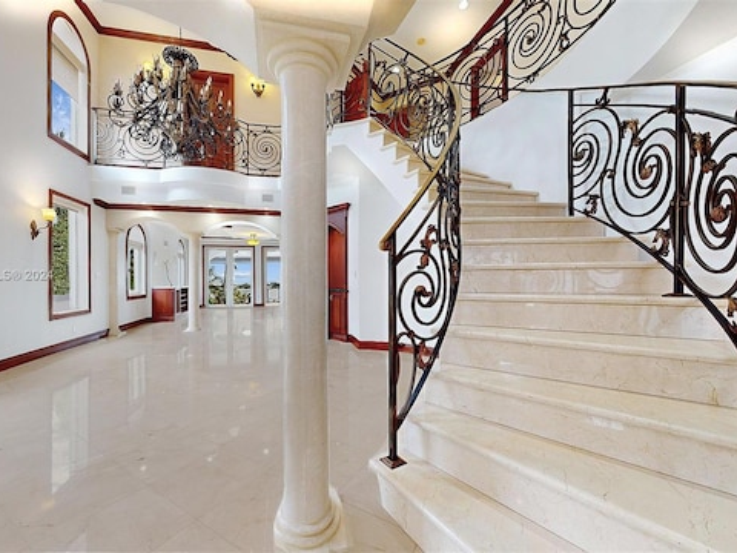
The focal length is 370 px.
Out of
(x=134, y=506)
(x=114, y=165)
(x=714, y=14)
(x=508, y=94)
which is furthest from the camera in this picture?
(x=114, y=165)

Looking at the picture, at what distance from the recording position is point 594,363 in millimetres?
1733

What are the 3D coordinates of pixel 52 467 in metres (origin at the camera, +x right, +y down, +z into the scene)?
(-1.84, 1.11, 2.05)

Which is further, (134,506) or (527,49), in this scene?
(527,49)

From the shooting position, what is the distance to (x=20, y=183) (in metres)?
4.47

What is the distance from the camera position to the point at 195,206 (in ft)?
23.7

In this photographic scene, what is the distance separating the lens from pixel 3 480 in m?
1.91

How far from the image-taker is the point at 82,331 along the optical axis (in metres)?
5.83

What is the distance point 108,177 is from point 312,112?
6.48 metres

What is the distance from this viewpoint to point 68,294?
6103mm

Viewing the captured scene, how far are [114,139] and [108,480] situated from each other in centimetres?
694

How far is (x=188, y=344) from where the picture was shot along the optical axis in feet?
19.7

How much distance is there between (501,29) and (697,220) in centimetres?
556

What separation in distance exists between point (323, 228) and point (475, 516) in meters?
1.27

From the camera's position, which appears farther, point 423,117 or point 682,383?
point 423,117

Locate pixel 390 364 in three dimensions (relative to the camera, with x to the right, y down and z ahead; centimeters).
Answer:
(10, 43, 182)

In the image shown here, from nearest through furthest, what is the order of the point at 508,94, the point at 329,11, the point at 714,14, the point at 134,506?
1. the point at 329,11
2. the point at 134,506
3. the point at 714,14
4. the point at 508,94

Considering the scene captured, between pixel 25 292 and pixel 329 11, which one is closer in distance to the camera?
pixel 329 11

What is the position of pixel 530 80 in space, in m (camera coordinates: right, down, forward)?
(1.69, -2.07, 3.99)

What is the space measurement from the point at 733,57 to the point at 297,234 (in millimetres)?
2681

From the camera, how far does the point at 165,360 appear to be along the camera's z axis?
4860 millimetres

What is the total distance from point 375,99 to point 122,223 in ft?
17.1

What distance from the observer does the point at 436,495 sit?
1547mm
